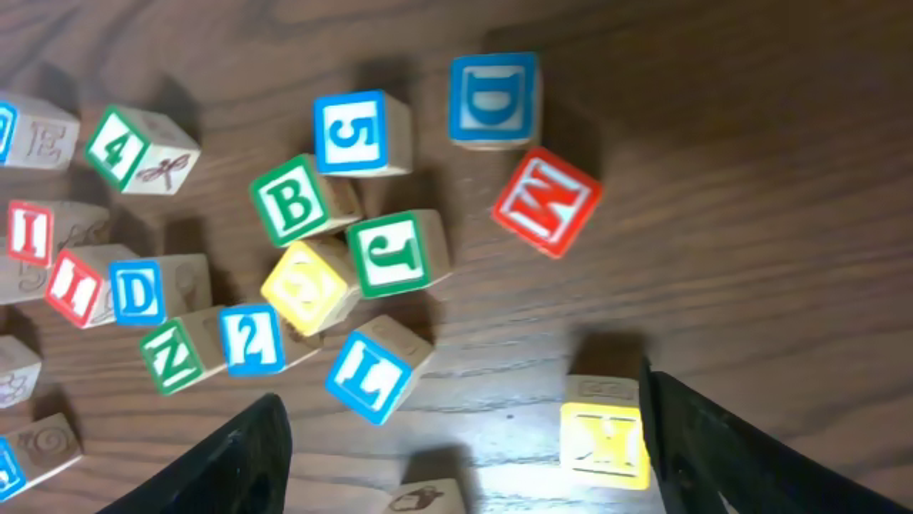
Q: Someone behind the camera has a finger on the wooden cube seen at (140,150). Should I tell them to slide it left or right to reach the yellow cube seen at (311,290)?
A: right
Q: To push the yellow cube seen at (311,290) away from the wooden cube seen at (140,150), should I put my hand on the right or left side of the yellow cube seen at (311,290), as seen from the camera?
A: left
Q: Reading the photo row by row from the top, which of the wooden cube seen at (140,150) or the blue block seen at (368,377) would you reach first?
A: the wooden cube
